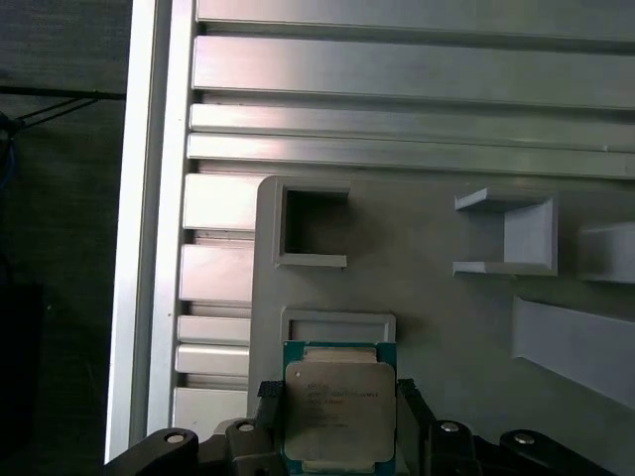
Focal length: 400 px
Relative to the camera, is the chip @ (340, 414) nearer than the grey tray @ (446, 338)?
Yep
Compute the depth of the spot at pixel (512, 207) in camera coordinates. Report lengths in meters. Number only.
0.197
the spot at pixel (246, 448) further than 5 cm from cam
Yep
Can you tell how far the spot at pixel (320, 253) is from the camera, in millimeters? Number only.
212
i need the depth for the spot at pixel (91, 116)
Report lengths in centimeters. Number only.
108.7
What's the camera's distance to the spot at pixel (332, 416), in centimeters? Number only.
14.9
